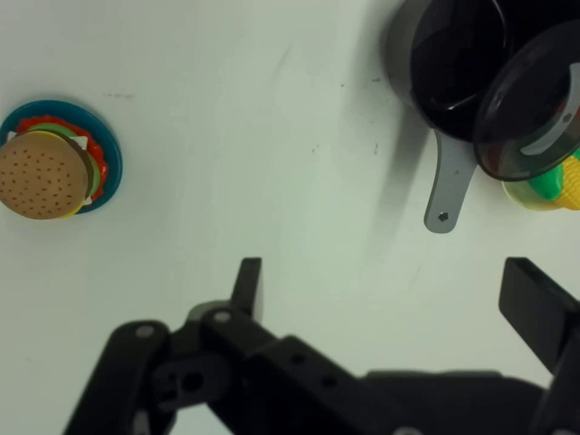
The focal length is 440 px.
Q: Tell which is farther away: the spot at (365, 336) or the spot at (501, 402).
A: the spot at (365, 336)
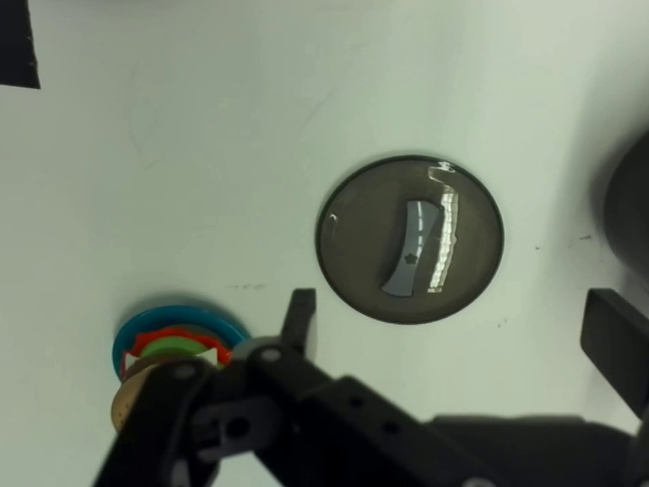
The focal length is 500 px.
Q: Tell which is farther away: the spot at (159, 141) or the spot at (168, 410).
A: the spot at (159, 141)
